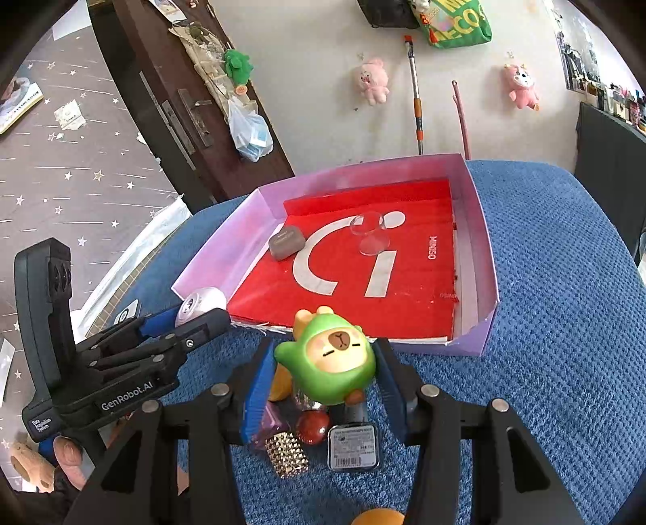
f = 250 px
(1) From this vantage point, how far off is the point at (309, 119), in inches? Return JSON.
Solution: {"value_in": 47.8}
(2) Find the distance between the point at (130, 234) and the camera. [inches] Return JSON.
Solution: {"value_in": 24.2}
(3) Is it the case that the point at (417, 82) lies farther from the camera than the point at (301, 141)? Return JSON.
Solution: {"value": false}
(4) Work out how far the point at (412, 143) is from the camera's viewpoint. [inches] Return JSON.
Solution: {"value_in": 44.3}
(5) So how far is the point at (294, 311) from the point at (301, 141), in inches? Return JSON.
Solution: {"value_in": 55.3}
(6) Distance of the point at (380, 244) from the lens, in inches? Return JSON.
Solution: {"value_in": 11.0}
